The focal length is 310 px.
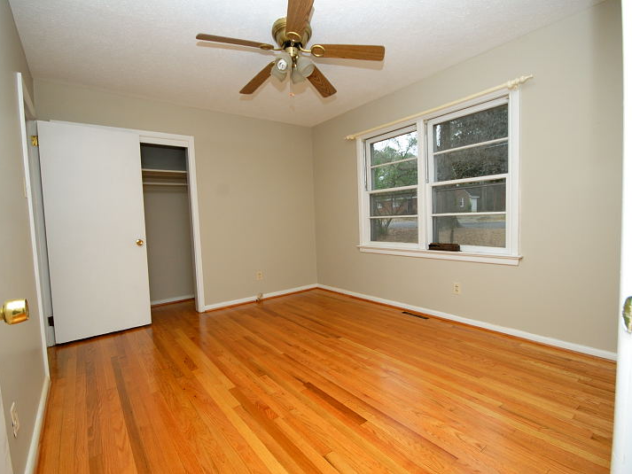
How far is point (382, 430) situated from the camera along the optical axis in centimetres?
166

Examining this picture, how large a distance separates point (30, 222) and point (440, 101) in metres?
3.68

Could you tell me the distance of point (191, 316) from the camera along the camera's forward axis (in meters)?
3.69

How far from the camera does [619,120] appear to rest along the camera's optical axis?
217 centimetres

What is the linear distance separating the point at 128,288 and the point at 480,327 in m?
3.65

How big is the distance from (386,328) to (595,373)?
5.08 ft

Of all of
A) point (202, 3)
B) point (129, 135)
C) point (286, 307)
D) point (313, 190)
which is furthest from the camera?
point (313, 190)

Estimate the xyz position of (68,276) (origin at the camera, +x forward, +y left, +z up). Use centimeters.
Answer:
(294, 242, -39)

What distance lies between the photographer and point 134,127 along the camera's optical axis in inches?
134

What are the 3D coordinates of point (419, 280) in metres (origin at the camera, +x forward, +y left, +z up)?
(3.51, -1.17, -0.49)

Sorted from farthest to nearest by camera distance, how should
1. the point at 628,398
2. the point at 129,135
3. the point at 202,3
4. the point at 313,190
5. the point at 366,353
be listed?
the point at 313,190 > the point at 129,135 > the point at 366,353 > the point at 202,3 > the point at 628,398

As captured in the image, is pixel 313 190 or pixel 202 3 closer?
pixel 202 3

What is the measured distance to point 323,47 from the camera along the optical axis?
6.49 feet

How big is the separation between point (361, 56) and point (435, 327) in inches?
99.3

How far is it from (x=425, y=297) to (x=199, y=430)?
2602mm

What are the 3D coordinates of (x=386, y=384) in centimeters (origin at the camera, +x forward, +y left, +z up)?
(210, -48, -101)

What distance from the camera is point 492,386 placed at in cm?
203

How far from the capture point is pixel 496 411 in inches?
70.5

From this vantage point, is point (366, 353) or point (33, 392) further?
point (366, 353)

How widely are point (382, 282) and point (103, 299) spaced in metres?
3.16

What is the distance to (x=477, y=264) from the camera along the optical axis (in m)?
3.00

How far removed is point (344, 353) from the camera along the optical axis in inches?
102

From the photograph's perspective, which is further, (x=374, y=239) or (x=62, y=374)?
(x=374, y=239)
